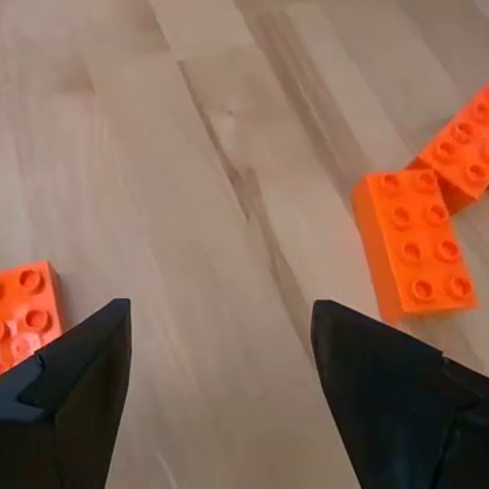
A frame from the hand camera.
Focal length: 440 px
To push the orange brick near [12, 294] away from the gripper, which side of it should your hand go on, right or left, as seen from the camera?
right

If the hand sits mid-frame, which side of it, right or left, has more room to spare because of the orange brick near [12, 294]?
right

